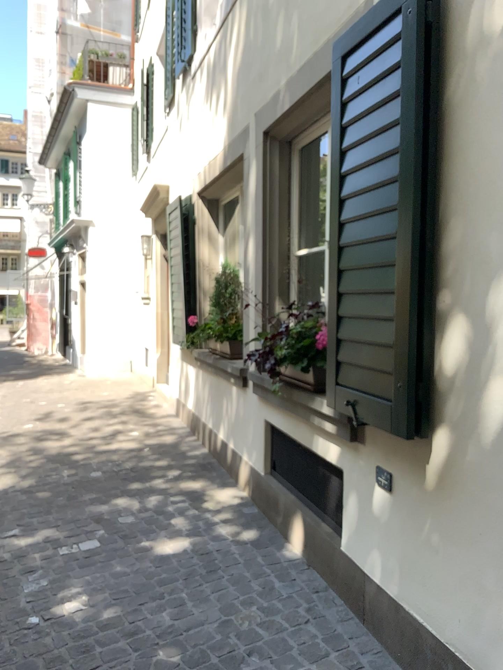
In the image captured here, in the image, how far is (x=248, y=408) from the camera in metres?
3.87

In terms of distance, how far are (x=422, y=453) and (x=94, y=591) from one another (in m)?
1.73

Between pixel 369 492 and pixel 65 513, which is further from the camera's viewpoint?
pixel 65 513

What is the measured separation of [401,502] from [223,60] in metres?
3.71

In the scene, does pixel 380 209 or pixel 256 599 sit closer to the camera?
pixel 380 209

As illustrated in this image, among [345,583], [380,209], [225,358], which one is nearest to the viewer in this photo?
[380,209]

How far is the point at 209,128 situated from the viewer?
4.78 m

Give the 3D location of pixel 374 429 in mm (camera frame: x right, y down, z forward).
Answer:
(490, 387, 2277)

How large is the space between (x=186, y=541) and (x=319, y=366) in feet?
4.36

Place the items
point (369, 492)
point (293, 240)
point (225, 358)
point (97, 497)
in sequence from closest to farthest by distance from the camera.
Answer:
1. point (369, 492)
2. point (293, 240)
3. point (97, 497)
4. point (225, 358)

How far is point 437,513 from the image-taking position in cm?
189

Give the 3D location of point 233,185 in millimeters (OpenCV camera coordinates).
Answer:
(-162, -1227, 4719)

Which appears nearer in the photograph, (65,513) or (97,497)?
(65,513)

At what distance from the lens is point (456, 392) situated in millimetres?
1785

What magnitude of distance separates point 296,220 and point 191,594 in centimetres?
223

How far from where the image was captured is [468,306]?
1.72 metres

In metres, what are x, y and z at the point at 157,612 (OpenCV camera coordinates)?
(-0.42, 1.23, 2.50)

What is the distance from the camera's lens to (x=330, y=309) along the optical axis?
241 cm

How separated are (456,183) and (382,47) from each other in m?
0.60

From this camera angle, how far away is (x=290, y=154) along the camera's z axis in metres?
3.57

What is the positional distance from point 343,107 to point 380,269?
714mm

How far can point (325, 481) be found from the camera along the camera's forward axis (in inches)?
108

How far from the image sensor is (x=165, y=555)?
3.06 m
